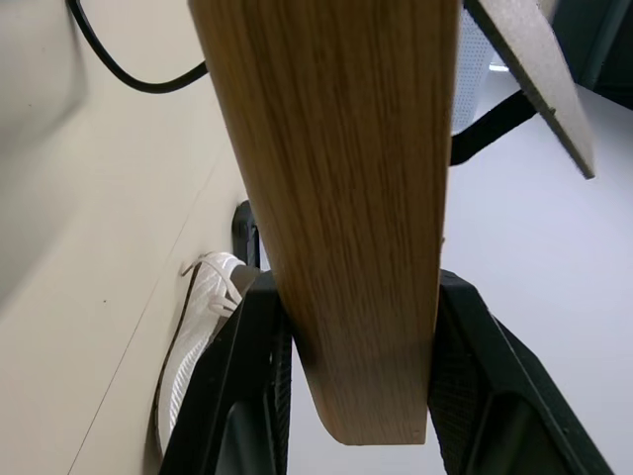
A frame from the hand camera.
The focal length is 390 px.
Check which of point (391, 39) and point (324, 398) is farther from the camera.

point (324, 398)

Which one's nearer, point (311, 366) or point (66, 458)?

point (311, 366)

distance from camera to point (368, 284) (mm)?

66

